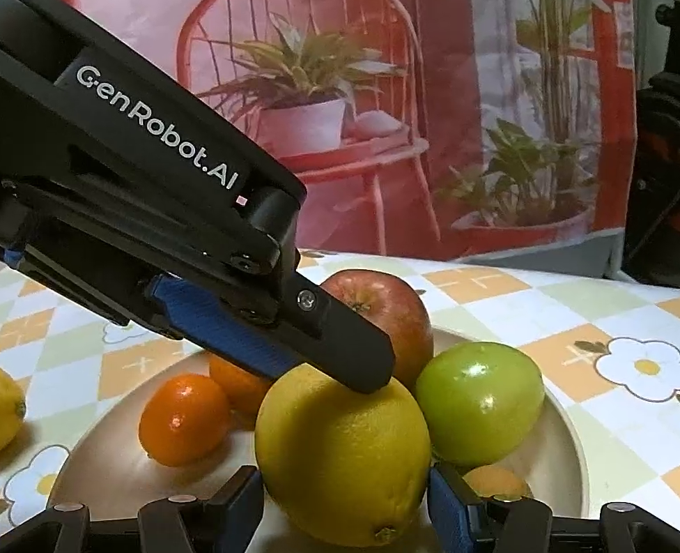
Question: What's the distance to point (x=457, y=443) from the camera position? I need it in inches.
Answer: 6.5 inches

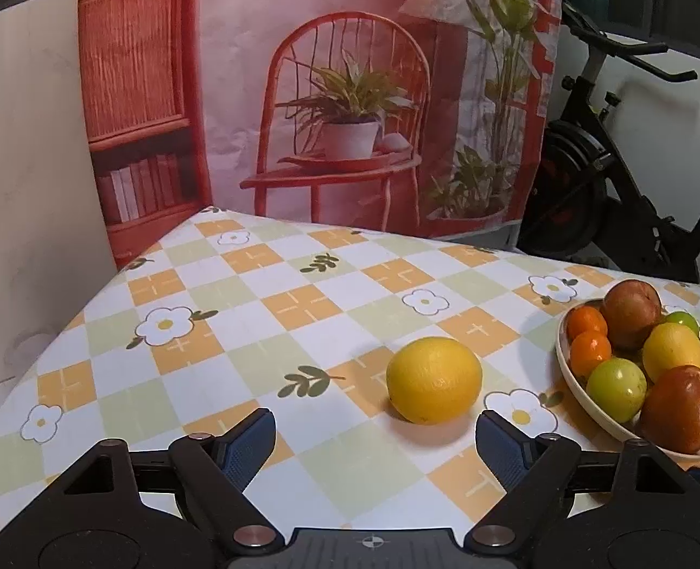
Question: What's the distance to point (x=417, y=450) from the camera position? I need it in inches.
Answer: 9.1 inches

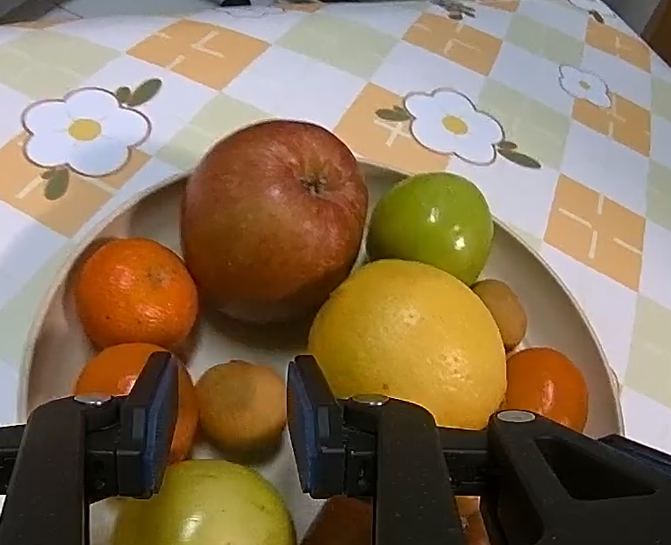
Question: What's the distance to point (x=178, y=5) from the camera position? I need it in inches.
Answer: 44.4 inches

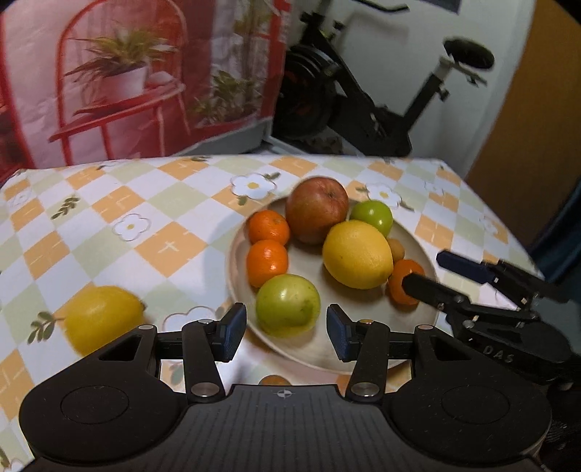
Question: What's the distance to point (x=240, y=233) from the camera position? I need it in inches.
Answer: 9.5 inches

